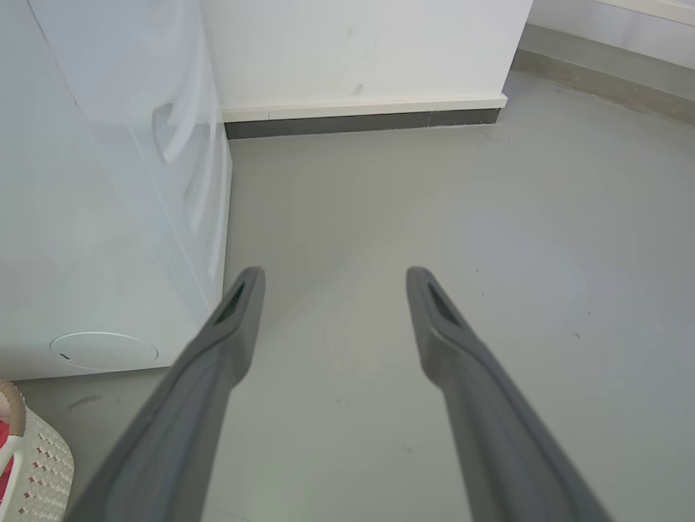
**Question:** Let me check the distance from the surface at (254, 61) to the surface at (647, 340). Reply in plain English.
**Answer:** A straight line from the surface at (254, 61) to the surface at (647, 340) would be 89.2 cm long.

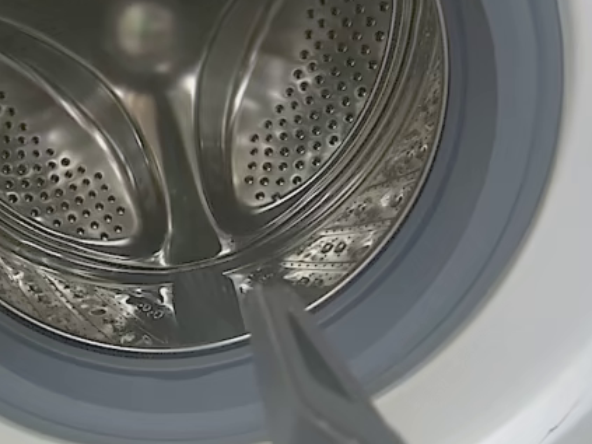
**Question:** Let me check the distance from the surface at (115, 83) to the surface at (34, 217). Reply in plain English.
**Answer:** A straight line from the surface at (115, 83) to the surface at (34, 217) would be 17.6 cm long.

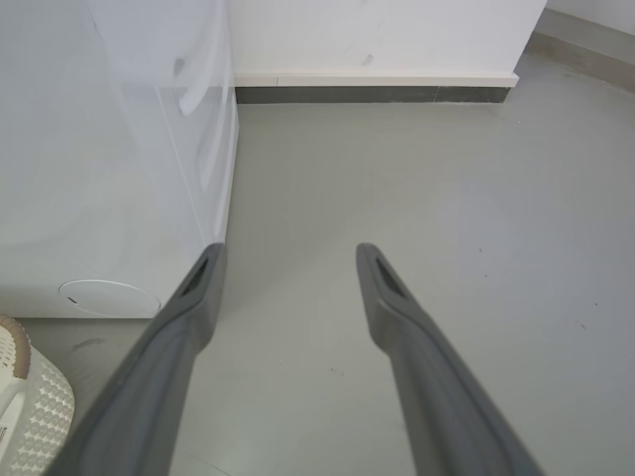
**Question:** Let me check the distance from the surface at (603, 54) to the surface at (390, 131). Reply in plain English.
**Answer:** A straight line from the surface at (603, 54) to the surface at (390, 131) would be 78.0 cm long.

